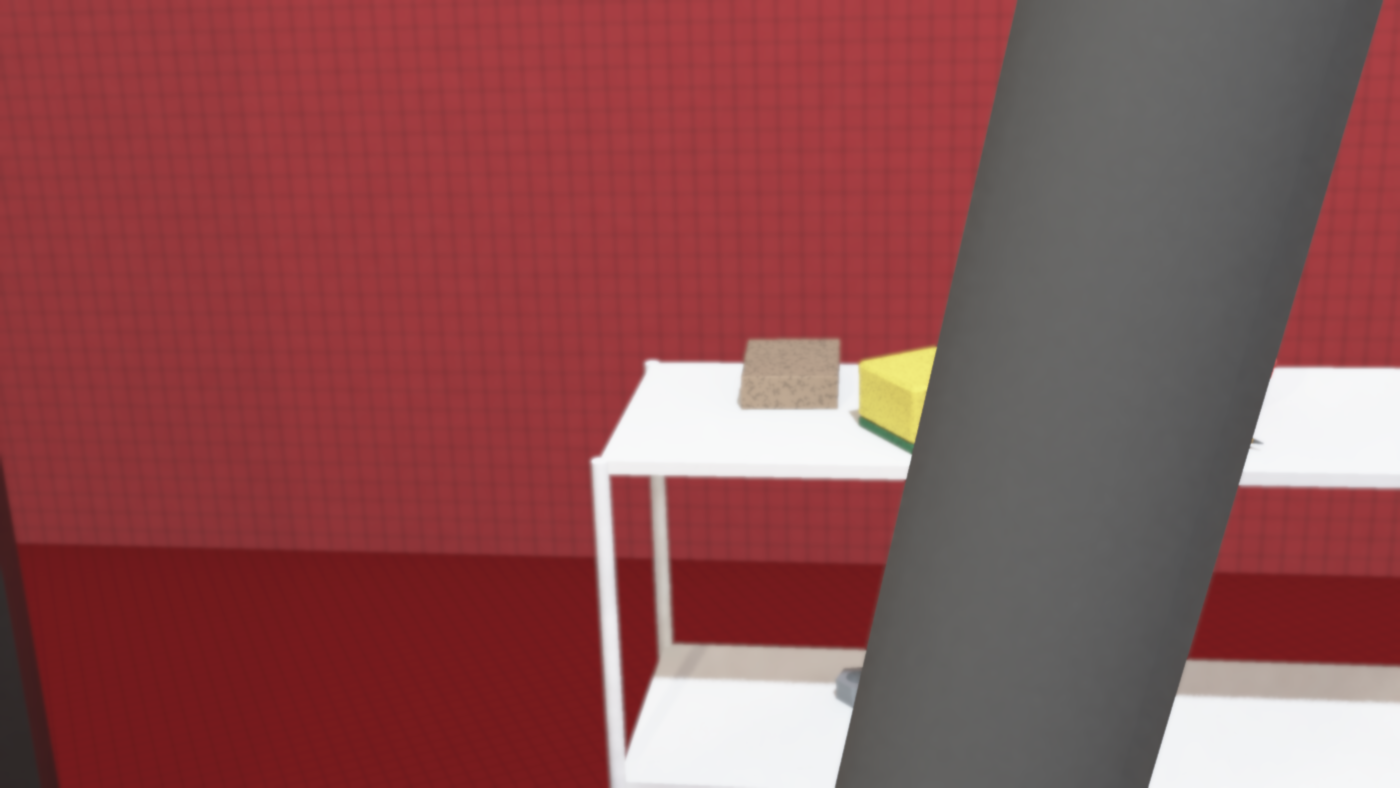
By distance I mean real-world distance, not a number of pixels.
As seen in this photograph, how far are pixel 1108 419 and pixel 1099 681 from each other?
37mm

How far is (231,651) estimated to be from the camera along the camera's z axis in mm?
2863

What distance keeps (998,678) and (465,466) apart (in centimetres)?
295.8

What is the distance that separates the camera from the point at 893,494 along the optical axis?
3.055 metres

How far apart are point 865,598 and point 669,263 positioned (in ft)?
2.188

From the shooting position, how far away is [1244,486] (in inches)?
116.60

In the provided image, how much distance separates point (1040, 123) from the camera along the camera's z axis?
219 mm

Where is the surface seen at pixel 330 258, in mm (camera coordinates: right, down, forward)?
(-654, -240, 3058)

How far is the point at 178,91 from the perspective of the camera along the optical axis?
299.7cm

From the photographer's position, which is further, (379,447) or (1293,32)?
(379,447)

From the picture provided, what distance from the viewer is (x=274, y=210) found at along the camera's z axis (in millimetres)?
3043

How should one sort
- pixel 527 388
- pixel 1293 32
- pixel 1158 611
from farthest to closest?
pixel 527 388 → pixel 1158 611 → pixel 1293 32

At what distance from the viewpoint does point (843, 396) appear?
99.4cm

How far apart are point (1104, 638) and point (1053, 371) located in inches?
1.47

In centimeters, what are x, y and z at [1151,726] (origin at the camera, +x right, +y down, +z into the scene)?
(6.3, 4.6, 24.2)

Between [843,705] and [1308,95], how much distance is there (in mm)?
863

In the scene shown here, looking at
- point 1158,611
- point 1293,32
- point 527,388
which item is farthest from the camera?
point 527,388

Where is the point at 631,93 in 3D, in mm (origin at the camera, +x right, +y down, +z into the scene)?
(-114, -502, 2889)

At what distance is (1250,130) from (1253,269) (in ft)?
0.059

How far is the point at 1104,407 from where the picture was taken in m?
0.220

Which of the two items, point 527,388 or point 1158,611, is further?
point 527,388

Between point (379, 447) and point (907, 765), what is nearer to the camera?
point (907, 765)

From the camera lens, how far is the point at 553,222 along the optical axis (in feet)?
9.776
